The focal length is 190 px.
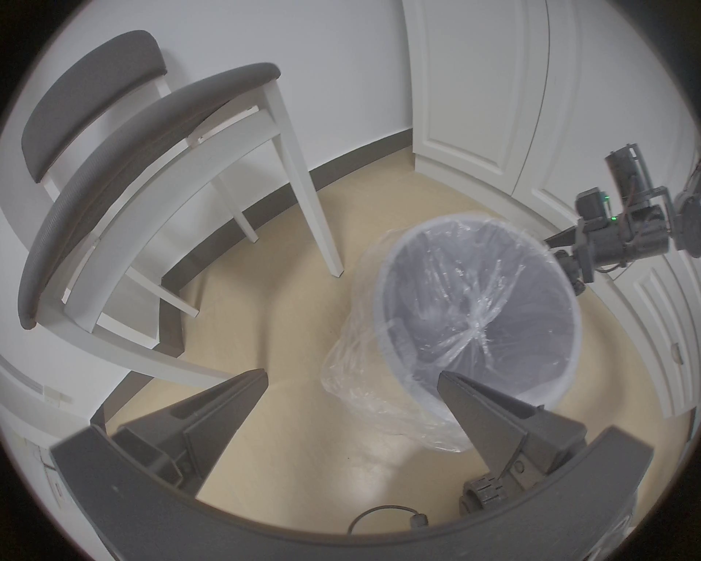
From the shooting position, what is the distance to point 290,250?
574 millimetres

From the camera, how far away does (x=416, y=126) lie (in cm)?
53.6

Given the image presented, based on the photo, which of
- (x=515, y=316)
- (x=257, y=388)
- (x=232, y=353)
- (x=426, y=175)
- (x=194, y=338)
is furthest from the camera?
(x=426, y=175)

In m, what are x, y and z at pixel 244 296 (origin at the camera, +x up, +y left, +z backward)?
(-0.042, 0.317, -0.513)

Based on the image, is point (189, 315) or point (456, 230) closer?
point (456, 230)

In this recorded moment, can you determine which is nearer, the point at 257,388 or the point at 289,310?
the point at 257,388

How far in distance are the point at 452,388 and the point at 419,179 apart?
0.786 metres

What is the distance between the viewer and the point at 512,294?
0.206 meters

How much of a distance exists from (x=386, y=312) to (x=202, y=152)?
24.1 centimetres

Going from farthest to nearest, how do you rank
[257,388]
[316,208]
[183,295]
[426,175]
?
[426,175], [183,295], [316,208], [257,388]

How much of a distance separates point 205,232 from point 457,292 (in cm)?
76.6

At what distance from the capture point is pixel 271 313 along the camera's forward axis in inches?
18.24

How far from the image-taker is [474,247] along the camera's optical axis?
22.1cm

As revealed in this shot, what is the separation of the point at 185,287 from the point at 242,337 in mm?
419

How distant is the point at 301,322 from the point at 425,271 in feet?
1.035

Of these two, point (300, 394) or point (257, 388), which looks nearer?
point (257, 388)

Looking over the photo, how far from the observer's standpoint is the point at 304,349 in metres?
0.399

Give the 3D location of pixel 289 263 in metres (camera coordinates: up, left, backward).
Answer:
(0.054, 0.183, -0.543)

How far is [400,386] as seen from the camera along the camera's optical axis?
138 millimetres

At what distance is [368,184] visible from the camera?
70.2 cm

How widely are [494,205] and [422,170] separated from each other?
12.71 inches

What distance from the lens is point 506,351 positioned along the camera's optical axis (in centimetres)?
19.3

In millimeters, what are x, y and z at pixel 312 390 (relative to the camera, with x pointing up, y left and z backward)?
(-223, 78, -350)
